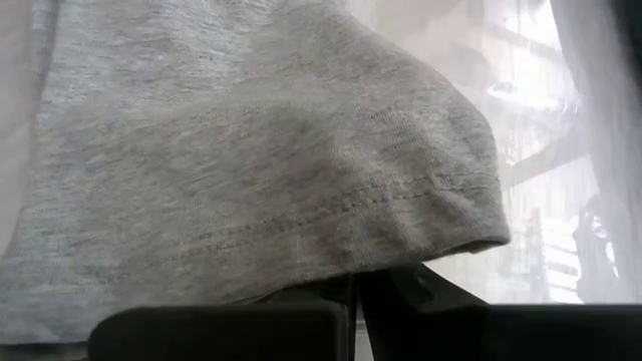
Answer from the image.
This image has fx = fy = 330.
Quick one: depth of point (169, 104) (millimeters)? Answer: 114
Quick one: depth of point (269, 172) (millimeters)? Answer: 95
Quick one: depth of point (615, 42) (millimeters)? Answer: 213
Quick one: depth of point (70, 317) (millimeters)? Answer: 89
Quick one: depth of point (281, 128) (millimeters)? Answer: 98
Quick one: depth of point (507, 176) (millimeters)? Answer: 153
